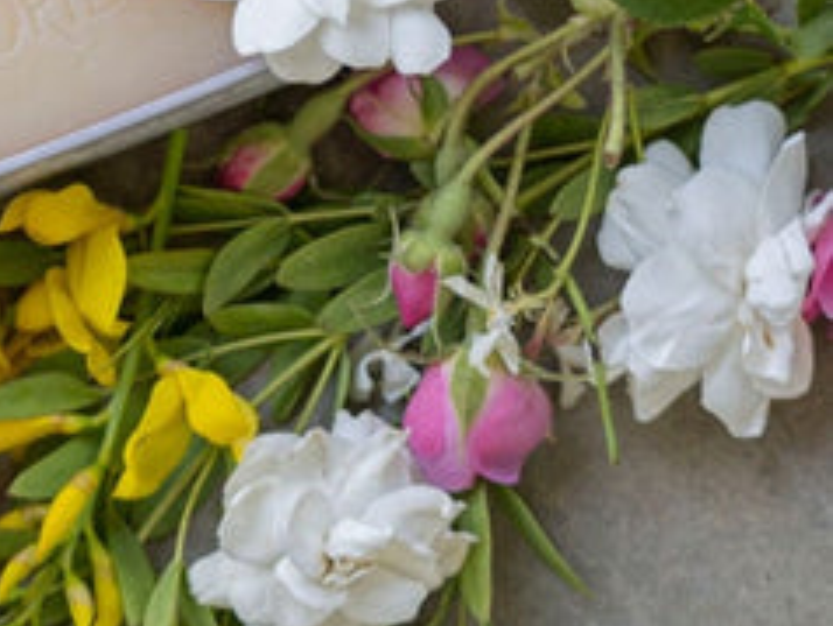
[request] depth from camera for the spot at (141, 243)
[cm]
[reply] I'd say 70.5 cm.
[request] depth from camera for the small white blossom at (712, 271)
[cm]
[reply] I'd say 67.4 cm.
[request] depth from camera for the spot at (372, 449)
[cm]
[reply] I'd say 67.6 cm.
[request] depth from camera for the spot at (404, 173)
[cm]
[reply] I'd say 71.4 cm.
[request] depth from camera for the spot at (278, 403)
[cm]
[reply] I'd say 70.2 cm.
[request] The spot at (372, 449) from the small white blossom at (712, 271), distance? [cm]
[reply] That's roughly 7.0 cm.
